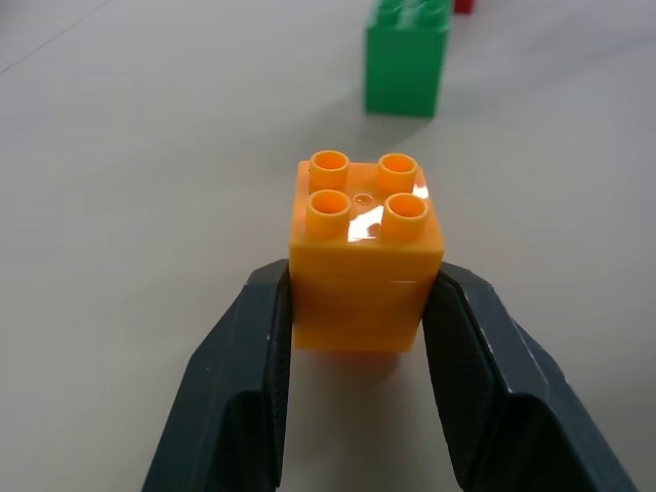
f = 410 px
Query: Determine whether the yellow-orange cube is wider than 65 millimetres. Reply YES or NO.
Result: NO
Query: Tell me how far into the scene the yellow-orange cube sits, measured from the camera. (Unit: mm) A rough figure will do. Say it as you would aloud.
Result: Eighty-three millimetres
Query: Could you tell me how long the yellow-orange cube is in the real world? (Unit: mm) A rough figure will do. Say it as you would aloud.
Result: Forty-seven millimetres
